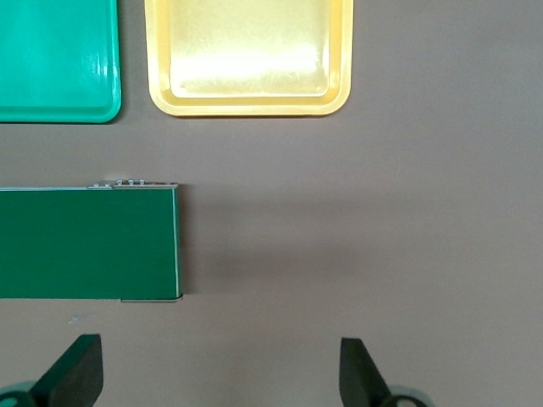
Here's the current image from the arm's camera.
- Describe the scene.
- A plain grey surface holds a green tray and a yellow tray at the top, with a dark-green rectangular object that looks like a conveyor belt at the left. Two black gripper fingers reach in from the bottom edge.
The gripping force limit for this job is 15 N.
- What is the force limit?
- 15 N
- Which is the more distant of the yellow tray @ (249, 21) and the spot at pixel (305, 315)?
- the spot at pixel (305, 315)
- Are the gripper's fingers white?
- No, the gripper's fingers are black.
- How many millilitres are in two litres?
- 2000 millilitres
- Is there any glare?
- Yes, there is a bright reflection on the shiny yellow surface.
